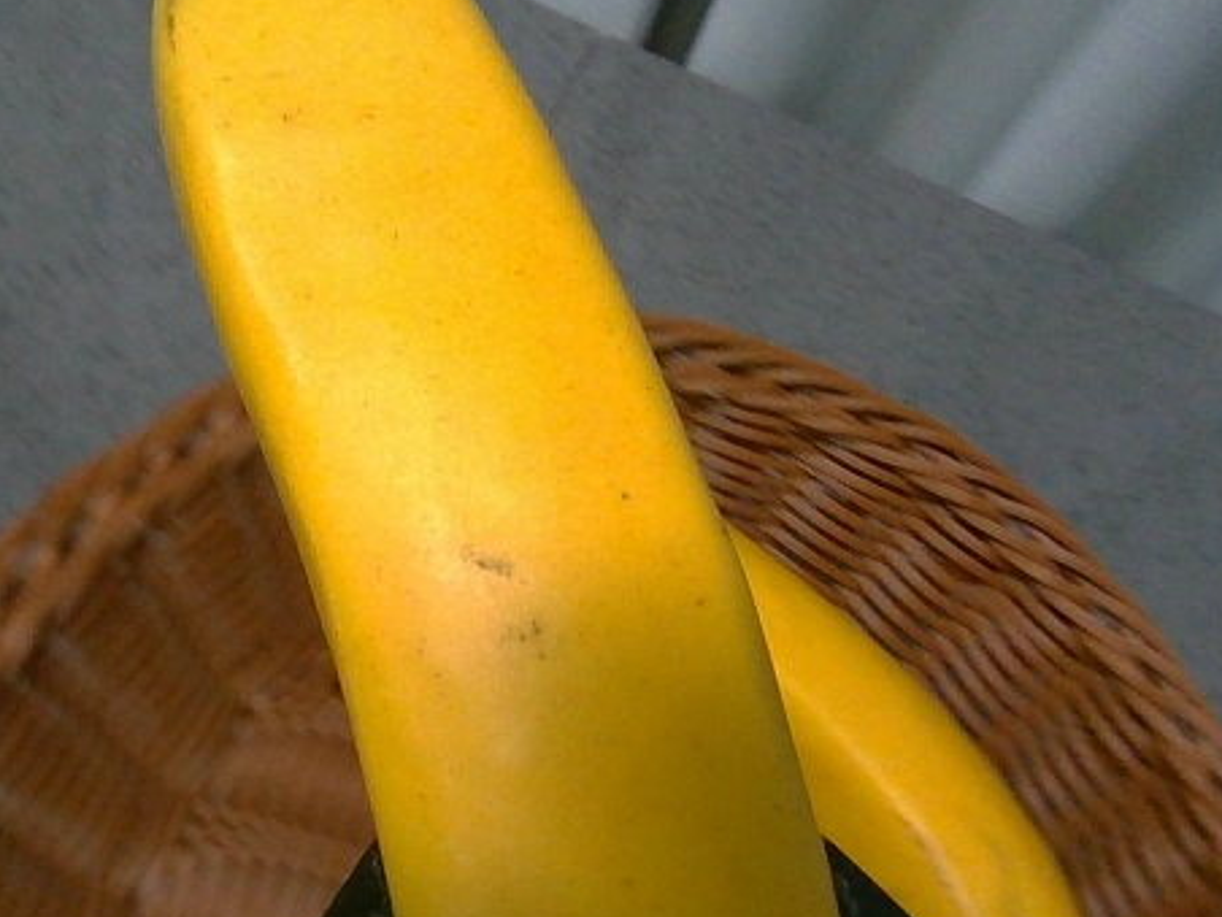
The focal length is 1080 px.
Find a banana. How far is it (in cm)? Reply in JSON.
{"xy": [525, 661], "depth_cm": 7.3}
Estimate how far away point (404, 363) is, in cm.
7.8
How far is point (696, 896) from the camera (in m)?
0.07
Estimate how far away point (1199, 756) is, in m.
0.21
